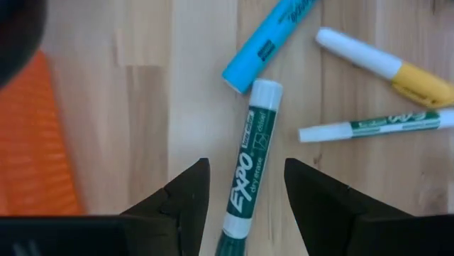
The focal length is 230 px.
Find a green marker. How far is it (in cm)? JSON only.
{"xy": [244, 177], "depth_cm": 13.1}
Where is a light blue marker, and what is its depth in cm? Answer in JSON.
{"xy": [266, 43], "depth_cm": 13.2}
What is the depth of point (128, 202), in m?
0.153
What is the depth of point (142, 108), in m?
0.153
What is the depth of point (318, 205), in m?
0.076
